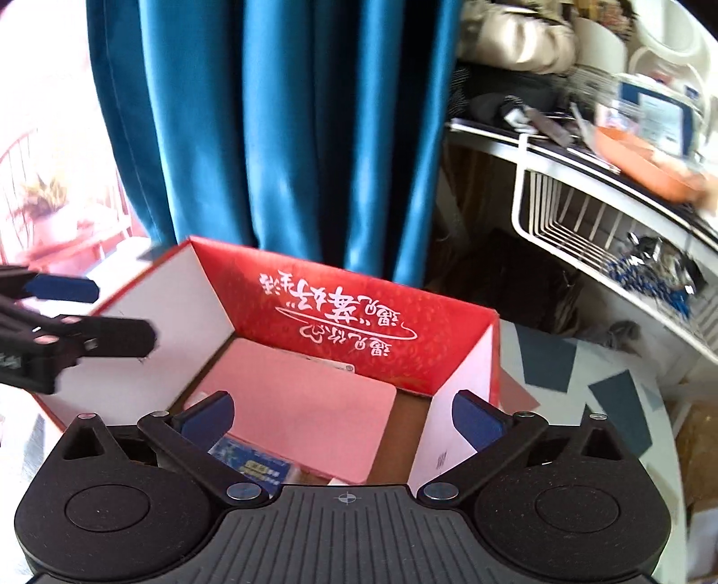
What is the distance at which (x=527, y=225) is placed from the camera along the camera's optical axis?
1.176 feet

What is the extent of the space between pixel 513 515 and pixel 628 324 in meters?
1.006

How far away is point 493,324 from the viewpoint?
23.9 centimetres

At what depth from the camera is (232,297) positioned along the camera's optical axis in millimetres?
338

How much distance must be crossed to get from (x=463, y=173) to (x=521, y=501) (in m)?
0.712

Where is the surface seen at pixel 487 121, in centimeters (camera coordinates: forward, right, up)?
(30.6, 16.1, 21.5)

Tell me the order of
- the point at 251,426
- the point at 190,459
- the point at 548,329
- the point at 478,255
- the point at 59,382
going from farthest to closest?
the point at 478,255 > the point at 548,329 > the point at 251,426 > the point at 59,382 > the point at 190,459

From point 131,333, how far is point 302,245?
1.173ft

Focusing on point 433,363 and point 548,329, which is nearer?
point 433,363

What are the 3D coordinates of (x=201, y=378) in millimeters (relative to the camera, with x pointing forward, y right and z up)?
(315, -144, -65)

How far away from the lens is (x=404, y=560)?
4.0 cm

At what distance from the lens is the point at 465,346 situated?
0.873 feet

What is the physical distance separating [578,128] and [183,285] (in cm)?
51.5

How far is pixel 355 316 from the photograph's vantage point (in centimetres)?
29.0

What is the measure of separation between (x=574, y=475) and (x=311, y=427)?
24.4 cm

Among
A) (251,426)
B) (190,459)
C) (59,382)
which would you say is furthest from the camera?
(251,426)

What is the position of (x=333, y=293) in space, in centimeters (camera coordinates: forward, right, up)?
(28.6, -0.9, 1.8)

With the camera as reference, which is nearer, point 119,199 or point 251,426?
point 251,426

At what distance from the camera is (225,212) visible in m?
0.463

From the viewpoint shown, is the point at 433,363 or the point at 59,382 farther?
the point at 433,363

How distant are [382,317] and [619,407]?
1.134 ft

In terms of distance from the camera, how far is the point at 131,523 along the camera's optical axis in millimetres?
41

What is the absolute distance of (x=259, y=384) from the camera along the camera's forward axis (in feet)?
1.012
